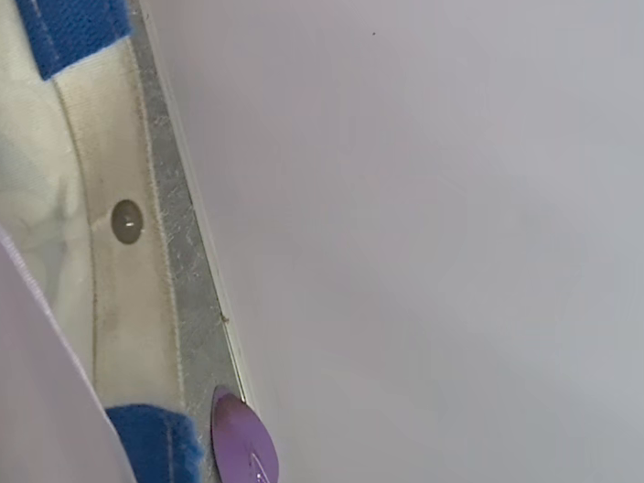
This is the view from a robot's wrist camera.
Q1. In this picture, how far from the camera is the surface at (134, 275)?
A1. 19 cm

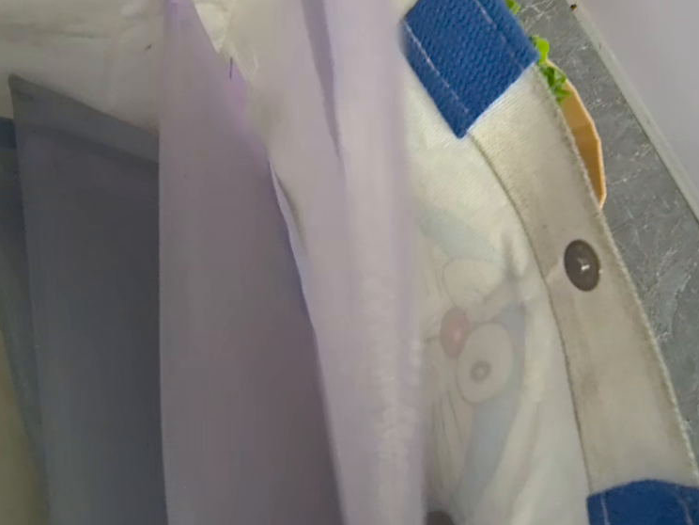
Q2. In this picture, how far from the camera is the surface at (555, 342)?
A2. 18 cm

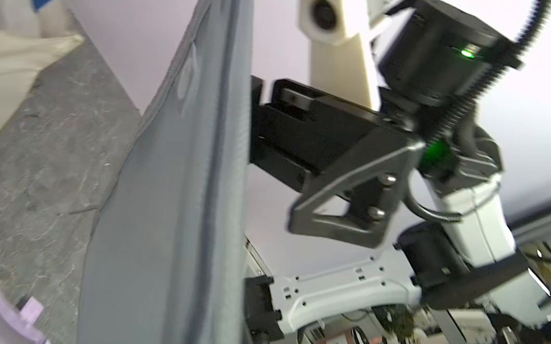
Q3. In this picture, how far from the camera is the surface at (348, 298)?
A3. 51 cm

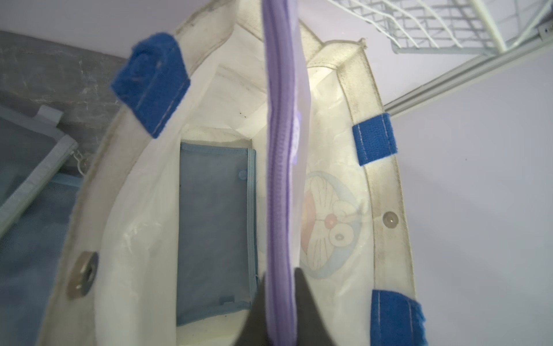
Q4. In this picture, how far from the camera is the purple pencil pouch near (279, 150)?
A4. 6 cm

